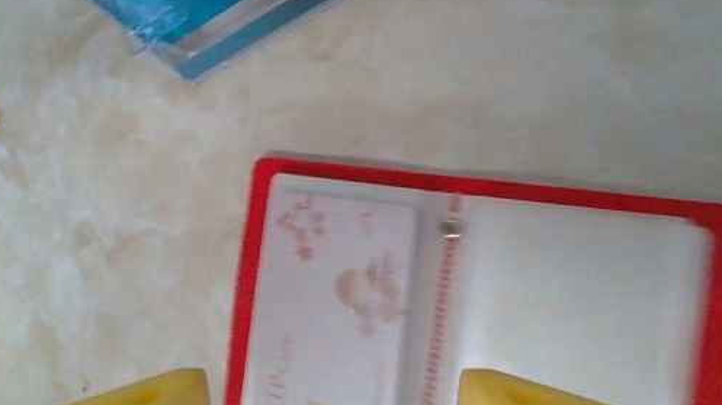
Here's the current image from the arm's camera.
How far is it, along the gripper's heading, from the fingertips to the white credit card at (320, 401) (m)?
Approx. 0.072 m
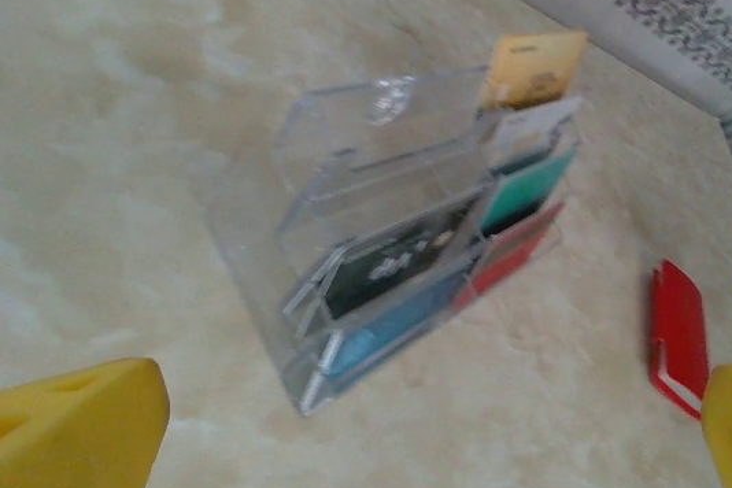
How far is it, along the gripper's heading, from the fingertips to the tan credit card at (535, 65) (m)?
Approx. 0.205 m
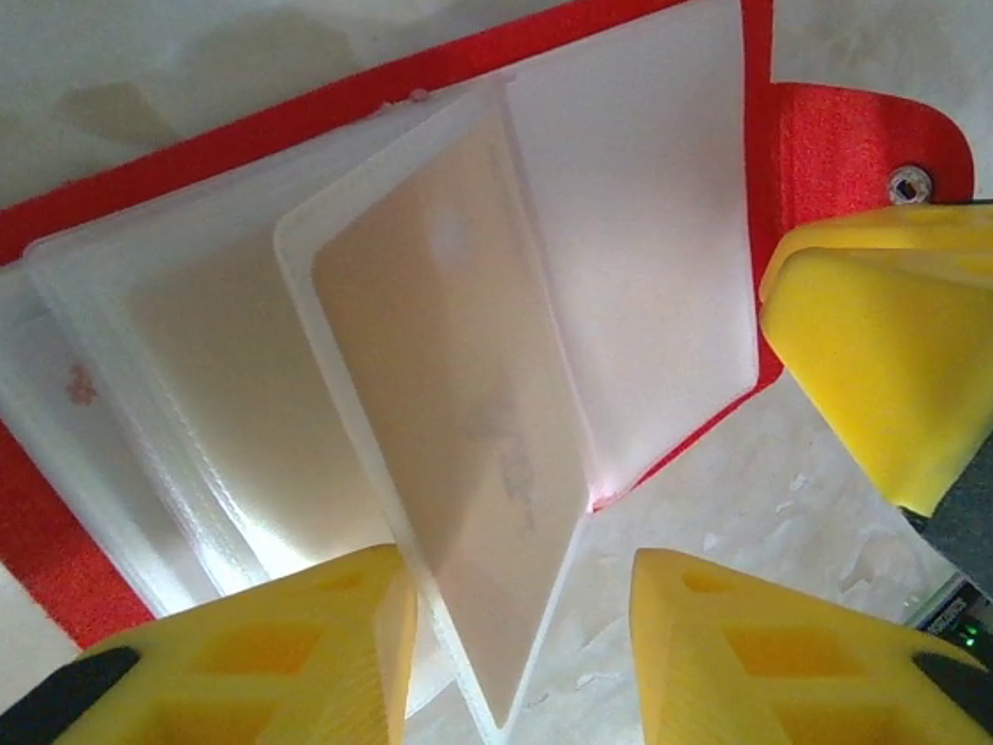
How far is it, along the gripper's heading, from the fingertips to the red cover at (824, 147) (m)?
Approx. 0.083 m
